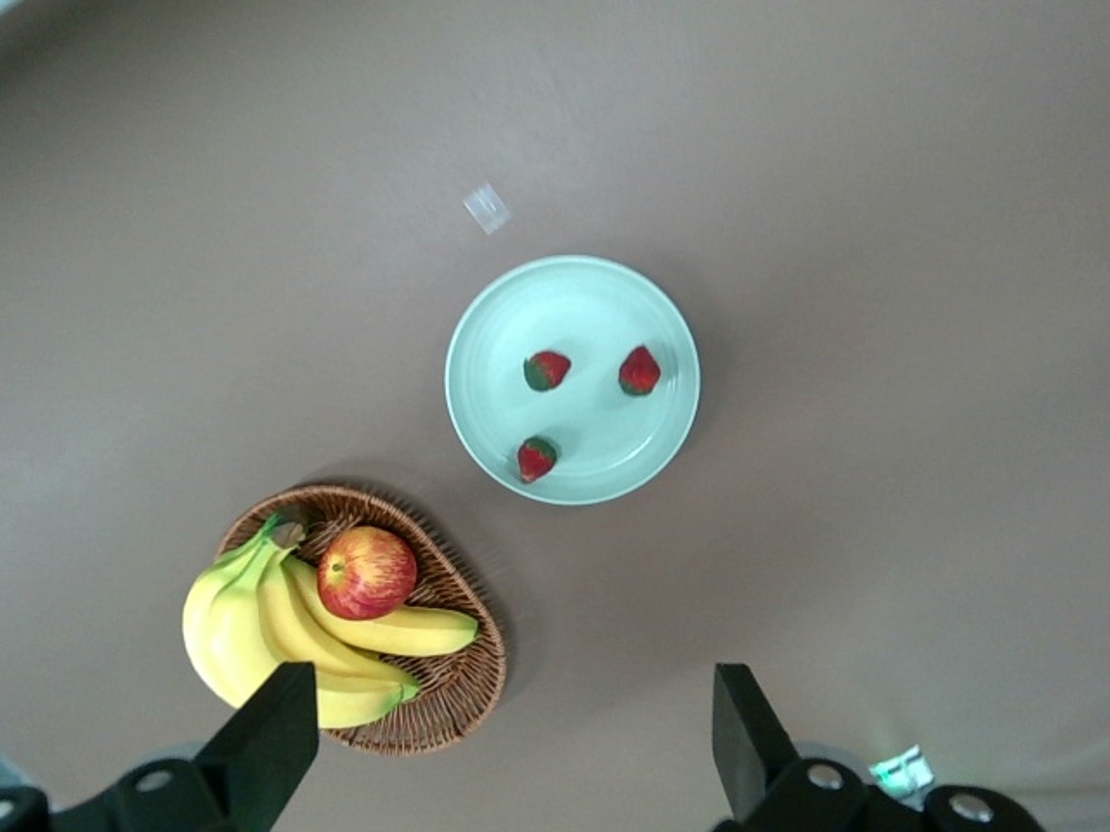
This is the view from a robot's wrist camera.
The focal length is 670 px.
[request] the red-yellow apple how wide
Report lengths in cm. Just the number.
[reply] 7.8
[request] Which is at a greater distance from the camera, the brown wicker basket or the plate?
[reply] brown wicker basket
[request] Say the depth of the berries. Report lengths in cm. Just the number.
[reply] 53.1
